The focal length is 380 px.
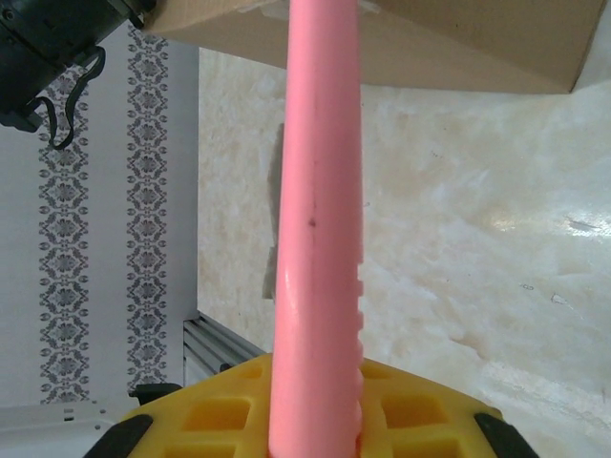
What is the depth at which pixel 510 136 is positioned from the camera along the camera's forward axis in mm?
212

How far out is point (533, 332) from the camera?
0.666ft

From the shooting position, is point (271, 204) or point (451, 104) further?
point (271, 204)

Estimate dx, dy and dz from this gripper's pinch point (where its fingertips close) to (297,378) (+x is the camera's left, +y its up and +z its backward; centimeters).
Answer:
(0.2, 1.4, 3.7)

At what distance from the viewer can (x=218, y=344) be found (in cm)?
59.9

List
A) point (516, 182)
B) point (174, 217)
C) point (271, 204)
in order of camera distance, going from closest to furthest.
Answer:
1. point (516, 182)
2. point (271, 204)
3. point (174, 217)

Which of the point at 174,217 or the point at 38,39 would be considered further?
the point at 174,217

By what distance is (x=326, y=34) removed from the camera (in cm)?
6.5

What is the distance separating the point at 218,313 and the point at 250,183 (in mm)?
227

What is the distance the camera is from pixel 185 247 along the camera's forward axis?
0.75 meters

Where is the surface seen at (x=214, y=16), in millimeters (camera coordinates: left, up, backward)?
(40, 95, -163)

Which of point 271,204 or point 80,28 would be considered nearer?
point 80,28

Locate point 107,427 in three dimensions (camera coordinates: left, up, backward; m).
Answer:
(0.191, -0.188, -0.358)

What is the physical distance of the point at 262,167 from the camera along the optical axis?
465 millimetres

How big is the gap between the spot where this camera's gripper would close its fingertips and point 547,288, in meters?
0.16

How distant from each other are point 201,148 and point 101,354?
41.0 centimetres

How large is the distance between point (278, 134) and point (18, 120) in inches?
9.65

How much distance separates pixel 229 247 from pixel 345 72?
0.50 metres

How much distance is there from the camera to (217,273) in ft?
1.96

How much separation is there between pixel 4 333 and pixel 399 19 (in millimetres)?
723

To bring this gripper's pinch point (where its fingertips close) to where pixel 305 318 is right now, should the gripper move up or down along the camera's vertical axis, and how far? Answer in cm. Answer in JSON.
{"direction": "up", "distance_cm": 2.2}

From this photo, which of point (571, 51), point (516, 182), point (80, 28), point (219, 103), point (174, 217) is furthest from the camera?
point (174, 217)

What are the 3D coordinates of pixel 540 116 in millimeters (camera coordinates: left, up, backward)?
(-126, 62, -199)

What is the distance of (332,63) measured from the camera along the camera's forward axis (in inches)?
2.51

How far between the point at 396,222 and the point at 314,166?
233 mm

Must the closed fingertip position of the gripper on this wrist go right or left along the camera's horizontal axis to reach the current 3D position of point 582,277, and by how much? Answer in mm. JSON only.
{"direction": "right", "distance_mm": 136}

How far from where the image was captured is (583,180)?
183 millimetres
